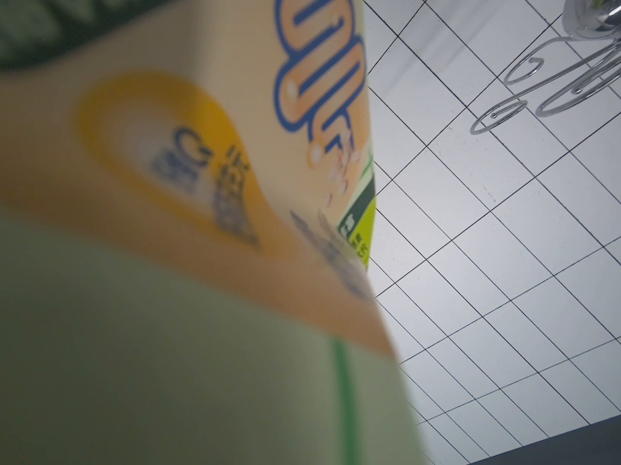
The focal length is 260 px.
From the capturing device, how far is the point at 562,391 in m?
0.593

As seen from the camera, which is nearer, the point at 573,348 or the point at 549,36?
the point at 549,36

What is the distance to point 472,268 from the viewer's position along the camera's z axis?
54.2cm

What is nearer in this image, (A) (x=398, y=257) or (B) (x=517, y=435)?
(A) (x=398, y=257)

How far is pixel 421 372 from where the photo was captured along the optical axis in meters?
0.649

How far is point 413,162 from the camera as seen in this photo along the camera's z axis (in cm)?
49.7

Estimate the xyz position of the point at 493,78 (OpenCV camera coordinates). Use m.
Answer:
(0.282, -0.223, 0.437)

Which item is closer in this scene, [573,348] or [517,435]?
[573,348]

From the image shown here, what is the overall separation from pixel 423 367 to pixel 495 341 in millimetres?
158

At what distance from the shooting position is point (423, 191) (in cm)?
51.1

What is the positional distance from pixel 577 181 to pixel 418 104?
0.905ft

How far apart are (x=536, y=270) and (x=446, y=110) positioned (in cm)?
32.2

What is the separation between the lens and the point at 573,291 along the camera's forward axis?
1.714 ft

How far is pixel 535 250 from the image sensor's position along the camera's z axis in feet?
1.672

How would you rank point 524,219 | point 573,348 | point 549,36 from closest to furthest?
point 549,36, point 524,219, point 573,348

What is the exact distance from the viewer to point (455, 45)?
0.431 meters

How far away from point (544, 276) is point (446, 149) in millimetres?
286

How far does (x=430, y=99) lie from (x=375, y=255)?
284 mm

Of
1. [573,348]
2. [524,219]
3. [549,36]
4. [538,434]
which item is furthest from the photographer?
[538,434]

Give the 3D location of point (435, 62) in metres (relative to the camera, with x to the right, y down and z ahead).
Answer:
(0.198, -0.255, 0.441)

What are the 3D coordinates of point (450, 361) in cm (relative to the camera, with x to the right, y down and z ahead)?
(31.2, 27.2, 62.3)

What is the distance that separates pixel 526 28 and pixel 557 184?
231mm

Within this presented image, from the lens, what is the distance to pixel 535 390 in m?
0.604
